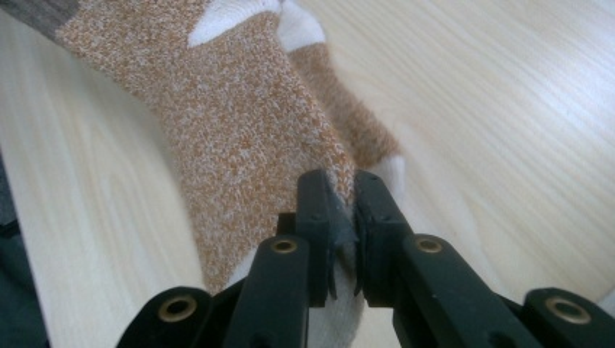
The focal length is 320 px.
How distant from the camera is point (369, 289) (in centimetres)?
8.1

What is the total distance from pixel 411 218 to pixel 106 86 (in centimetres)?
26.5

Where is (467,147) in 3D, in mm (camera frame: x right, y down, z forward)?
(114, -20, 221)

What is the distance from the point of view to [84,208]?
22.1 centimetres

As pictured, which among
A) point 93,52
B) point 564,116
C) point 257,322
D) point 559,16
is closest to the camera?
point 257,322

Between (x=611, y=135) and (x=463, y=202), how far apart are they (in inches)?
4.73

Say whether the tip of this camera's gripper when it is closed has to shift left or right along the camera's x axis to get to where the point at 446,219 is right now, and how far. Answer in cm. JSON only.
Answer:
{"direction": "right", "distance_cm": 8.1}

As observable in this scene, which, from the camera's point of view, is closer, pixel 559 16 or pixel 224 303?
pixel 224 303

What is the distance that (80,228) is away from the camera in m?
0.215

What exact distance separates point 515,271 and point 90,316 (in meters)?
0.260

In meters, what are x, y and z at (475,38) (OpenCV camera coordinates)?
(0.140, -0.114, 0.260)

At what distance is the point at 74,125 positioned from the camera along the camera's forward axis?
0.250 m

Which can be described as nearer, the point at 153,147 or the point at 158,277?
the point at 158,277

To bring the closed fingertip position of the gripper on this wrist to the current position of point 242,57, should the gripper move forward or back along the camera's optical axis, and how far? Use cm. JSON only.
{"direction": "forward", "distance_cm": 6.4}

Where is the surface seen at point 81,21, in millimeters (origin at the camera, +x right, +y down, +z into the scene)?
(-133, -92, 186)

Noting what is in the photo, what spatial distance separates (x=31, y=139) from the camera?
0.245 metres

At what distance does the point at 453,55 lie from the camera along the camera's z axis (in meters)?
0.254

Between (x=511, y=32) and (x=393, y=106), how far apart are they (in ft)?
0.413

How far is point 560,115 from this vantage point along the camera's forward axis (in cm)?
22.7

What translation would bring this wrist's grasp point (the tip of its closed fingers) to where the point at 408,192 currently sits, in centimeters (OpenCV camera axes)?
(5.9, 0.3, 9.8)

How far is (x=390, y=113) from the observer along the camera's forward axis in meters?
0.236

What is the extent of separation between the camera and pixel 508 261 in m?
0.189

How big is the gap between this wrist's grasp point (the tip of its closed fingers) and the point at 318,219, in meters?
0.034

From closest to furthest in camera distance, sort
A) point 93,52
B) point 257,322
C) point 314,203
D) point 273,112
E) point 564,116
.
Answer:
point 257,322 → point 314,203 → point 273,112 → point 93,52 → point 564,116

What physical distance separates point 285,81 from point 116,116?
0.167 m

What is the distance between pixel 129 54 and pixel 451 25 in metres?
0.249
